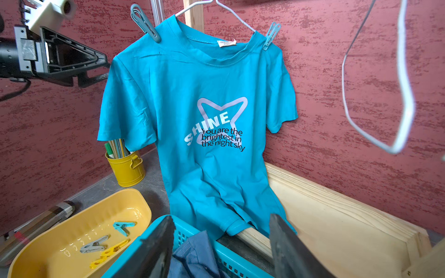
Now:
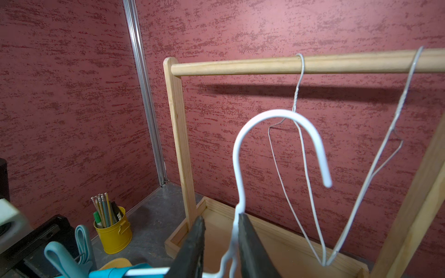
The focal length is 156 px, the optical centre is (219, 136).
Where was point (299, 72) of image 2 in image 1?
out of view
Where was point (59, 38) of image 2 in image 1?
out of view
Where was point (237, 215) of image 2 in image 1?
moved
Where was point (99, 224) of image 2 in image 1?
[110, 155]
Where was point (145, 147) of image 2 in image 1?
hidden
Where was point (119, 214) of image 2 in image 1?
[130, 149]
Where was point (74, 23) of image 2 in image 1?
out of view
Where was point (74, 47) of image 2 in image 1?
out of view
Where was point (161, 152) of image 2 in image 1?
hidden
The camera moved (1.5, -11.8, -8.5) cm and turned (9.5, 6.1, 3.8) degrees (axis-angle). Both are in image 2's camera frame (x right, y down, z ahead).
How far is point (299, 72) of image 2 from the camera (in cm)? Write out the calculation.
In image 1: out of view, so can't triangulate
Estimated depth ~ 27.6 cm
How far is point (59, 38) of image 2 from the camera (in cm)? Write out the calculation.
In image 1: out of view, so can't triangulate
Estimated depth ~ 48.8 cm
